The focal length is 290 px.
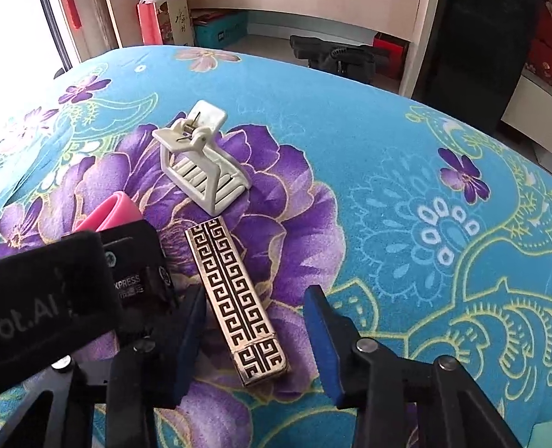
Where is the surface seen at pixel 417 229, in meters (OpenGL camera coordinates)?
(0.080, -0.003, -0.145)

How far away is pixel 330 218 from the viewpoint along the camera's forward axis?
151mm

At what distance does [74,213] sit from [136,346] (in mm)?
122

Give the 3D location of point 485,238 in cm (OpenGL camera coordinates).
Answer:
(13.2, -0.9, -14.1)

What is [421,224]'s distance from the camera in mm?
147

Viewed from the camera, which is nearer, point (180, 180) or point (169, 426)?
point (169, 426)

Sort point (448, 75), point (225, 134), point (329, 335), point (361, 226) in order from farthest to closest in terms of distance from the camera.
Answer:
point (448, 75) > point (225, 134) > point (361, 226) > point (329, 335)

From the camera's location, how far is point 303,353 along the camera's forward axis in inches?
4.47

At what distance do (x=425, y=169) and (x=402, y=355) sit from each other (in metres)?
0.119

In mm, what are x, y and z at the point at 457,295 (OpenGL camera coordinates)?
(97, -38, -124)

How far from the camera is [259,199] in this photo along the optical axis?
0.520 feet

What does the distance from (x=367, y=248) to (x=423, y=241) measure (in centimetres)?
3.4

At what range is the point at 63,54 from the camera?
0.935m

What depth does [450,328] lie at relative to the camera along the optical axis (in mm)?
116

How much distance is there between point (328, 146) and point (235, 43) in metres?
1.456

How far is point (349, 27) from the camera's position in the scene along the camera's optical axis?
1.116 metres

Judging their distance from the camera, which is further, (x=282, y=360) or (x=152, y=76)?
(x=152, y=76)

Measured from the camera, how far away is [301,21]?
120.9 cm

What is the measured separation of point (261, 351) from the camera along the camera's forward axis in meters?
0.103

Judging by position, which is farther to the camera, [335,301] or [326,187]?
[326,187]

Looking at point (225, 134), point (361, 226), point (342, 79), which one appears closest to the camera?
point (361, 226)

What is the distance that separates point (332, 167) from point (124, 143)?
0.488 ft

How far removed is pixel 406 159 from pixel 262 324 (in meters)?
0.140
